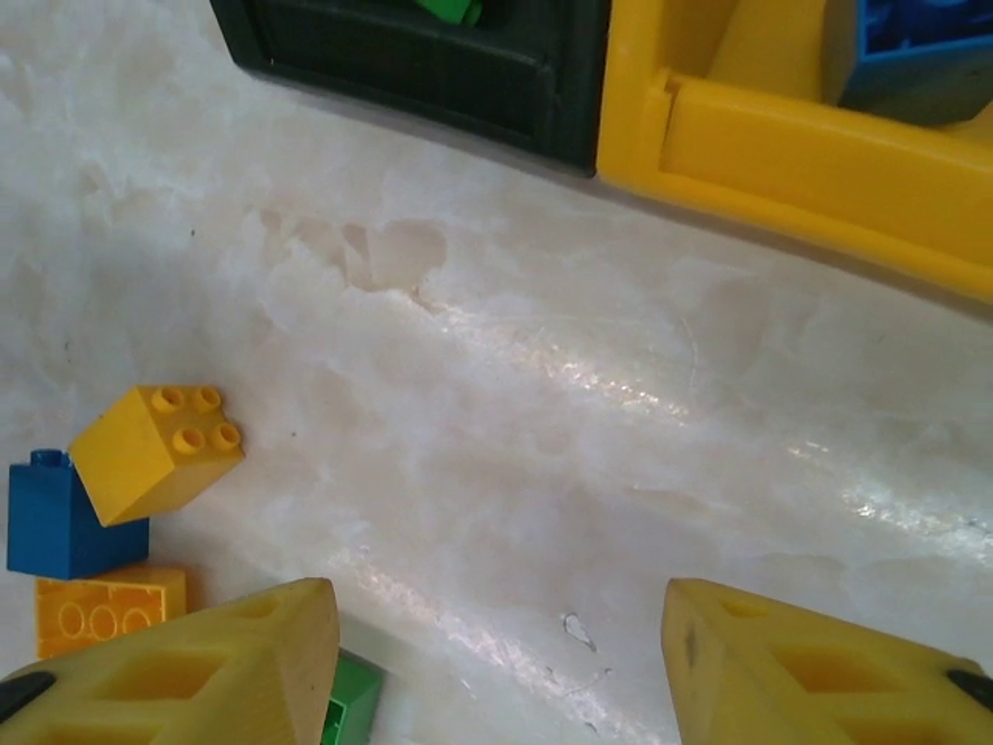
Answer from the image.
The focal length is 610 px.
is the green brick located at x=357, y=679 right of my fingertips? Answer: nope
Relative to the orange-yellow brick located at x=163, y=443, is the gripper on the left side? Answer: nope
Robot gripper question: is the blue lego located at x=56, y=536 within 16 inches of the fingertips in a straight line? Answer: yep
